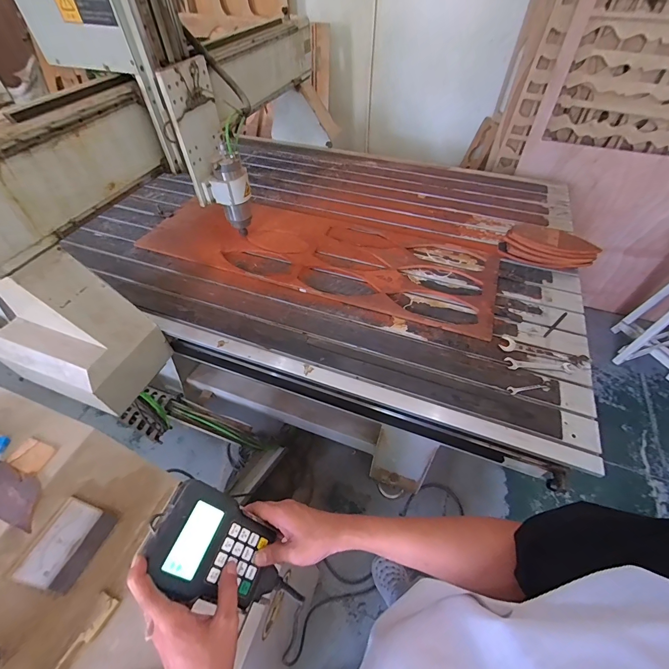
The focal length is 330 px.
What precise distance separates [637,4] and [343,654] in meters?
2.967

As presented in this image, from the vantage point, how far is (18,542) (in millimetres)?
421

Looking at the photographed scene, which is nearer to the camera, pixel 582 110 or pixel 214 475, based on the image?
pixel 214 475

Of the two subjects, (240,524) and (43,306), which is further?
(43,306)

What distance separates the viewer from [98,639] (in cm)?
45.7

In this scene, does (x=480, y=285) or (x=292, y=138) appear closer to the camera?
(x=480, y=285)

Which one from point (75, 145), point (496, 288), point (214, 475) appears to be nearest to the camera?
point (75, 145)

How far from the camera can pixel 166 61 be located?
94.4cm

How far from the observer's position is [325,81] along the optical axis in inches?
89.23

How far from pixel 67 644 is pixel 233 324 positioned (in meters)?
0.783

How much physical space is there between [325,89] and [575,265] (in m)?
2.051

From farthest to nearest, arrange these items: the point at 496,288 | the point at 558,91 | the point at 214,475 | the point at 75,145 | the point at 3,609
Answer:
the point at 558,91
the point at 214,475
the point at 496,288
the point at 75,145
the point at 3,609

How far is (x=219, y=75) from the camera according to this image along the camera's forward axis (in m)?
1.160

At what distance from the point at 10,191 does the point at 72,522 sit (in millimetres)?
748

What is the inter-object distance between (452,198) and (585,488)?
4.747 feet

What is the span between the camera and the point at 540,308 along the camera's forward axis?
3.712ft

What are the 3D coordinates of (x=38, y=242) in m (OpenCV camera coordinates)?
(-0.742, -0.230, 0.832)

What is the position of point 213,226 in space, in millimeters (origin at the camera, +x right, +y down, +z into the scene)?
(-506, -451, 1386)

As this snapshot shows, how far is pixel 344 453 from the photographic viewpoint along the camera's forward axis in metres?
1.495

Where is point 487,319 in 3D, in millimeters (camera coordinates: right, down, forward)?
(496, -50, 1073)

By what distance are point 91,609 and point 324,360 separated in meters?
0.676

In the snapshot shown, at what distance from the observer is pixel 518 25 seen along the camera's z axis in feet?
5.765

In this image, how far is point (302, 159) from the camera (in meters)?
1.842
